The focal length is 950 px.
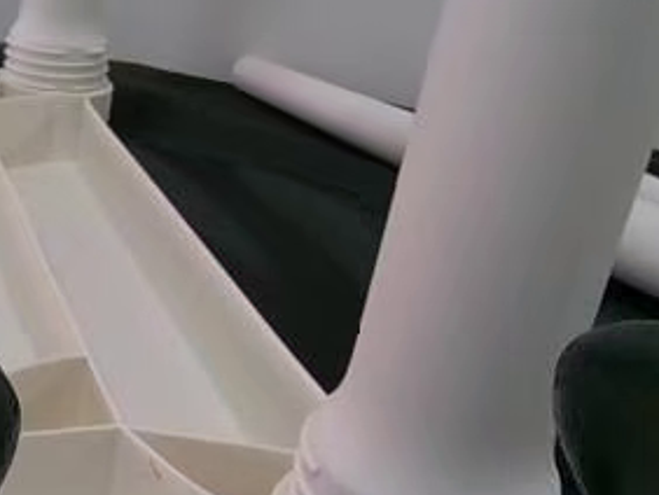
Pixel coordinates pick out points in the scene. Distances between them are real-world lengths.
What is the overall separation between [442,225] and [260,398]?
106 mm

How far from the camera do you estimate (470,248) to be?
0.165 m

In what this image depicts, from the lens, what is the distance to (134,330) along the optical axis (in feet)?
1.014

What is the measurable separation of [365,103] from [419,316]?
0.372 metres

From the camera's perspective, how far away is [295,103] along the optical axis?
1.834 ft

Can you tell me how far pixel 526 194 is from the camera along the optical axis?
0.159 m

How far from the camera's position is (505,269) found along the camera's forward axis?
0.164 metres

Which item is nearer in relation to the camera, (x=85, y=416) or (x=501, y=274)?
(x=501, y=274)

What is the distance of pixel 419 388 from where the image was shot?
0.170 metres

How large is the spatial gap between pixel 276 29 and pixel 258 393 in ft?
1.340

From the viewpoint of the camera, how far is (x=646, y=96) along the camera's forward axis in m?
0.155

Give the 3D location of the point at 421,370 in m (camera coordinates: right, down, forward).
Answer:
(0.016, 0.022, 0.170)

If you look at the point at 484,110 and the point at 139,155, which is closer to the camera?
the point at 484,110

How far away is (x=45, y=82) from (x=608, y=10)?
0.337m

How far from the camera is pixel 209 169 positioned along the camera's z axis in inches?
17.66

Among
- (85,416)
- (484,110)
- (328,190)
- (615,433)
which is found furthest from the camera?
(328,190)

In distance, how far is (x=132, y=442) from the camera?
0.200 m

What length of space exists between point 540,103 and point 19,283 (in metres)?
0.194

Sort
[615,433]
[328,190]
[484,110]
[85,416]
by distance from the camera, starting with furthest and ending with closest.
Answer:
[328,190], [85,416], [484,110], [615,433]

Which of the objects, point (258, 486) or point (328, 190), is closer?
point (258, 486)

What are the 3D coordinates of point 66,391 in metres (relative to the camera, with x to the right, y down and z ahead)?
(-0.063, 0.035, 0.221)

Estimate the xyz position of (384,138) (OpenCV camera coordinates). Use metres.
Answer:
(0.028, -0.057, 0.507)

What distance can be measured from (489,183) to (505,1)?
0.095 feet
